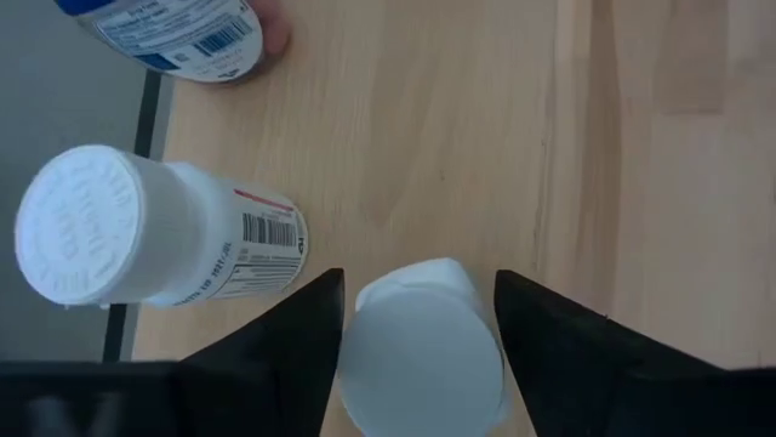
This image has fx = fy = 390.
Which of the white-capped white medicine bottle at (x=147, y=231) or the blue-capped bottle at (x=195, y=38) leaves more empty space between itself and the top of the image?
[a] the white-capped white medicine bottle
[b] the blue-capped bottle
[a]

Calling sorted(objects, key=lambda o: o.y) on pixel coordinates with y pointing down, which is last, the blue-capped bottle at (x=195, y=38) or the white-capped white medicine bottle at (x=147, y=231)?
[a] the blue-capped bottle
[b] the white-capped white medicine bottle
[b]

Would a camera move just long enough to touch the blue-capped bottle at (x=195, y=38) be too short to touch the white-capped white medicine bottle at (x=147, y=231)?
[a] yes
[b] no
[b]

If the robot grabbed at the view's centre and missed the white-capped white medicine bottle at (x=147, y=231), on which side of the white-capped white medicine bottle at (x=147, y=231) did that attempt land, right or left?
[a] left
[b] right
[b]

